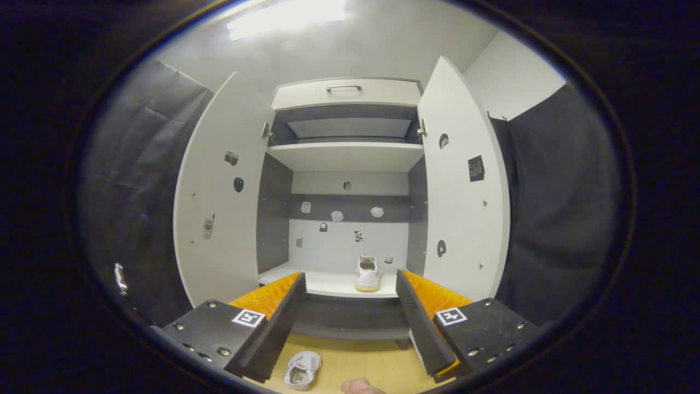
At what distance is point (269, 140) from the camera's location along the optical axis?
1.565 ft

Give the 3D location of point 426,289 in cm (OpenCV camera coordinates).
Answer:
(5.5, 7.4, 10.5)

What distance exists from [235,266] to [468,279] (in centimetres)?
47.9

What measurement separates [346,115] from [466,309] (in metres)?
0.64

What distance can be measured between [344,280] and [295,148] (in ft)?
1.60

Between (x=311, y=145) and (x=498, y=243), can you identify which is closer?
(x=498, y=243)

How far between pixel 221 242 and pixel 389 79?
2.513 feet

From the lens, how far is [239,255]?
350mm

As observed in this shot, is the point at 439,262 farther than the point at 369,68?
No

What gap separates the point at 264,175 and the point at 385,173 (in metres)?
0.46

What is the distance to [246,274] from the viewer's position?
1.208 ft

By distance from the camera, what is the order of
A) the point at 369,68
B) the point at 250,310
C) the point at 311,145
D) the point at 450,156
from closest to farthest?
the point at 250,310, the point at 450,156, the point at 311,145, the point at 369,68

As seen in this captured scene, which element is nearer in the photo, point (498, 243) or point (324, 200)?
point (498, 243)

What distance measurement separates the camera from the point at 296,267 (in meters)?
0.60

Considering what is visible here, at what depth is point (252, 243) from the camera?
16.27 inches

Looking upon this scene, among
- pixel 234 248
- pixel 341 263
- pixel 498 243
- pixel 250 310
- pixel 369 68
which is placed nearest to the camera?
pixel 250 310

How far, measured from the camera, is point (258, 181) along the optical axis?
17.69 inches

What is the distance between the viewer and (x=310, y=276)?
0.52 meters

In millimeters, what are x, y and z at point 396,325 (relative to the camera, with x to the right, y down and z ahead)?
(150, 468, 431)

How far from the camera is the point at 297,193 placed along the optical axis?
0.72 m

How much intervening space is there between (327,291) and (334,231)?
1.041ft

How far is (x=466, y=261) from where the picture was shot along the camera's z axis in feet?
0.72

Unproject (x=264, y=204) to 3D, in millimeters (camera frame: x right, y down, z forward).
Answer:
(-272, 14, 502)
